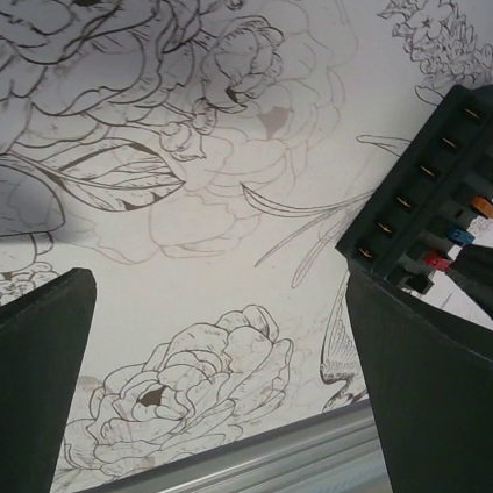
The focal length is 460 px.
What is the projected distance from the fingertips to the blue fuse at (463,238) along the approach direction? 5 centimeters
Is the red fuse at (435,259) less than 25 centimeters away from the gripper tips or not? (yes/no) yes
What distance lies between the dark fuse box at (463,158) and the tips of the gripper? 13 centimeters
